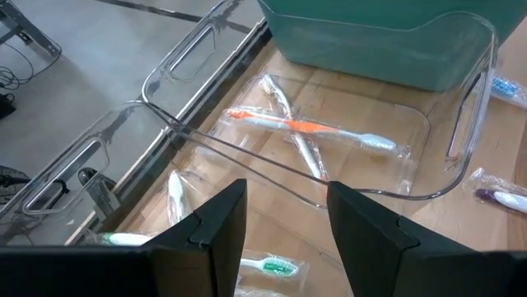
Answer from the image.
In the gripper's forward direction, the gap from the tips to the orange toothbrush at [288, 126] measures 19.0 cm.
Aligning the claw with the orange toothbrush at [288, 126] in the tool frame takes 1.5 cm right and 2.0 cm down.
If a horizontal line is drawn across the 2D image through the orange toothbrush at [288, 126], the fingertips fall below it.
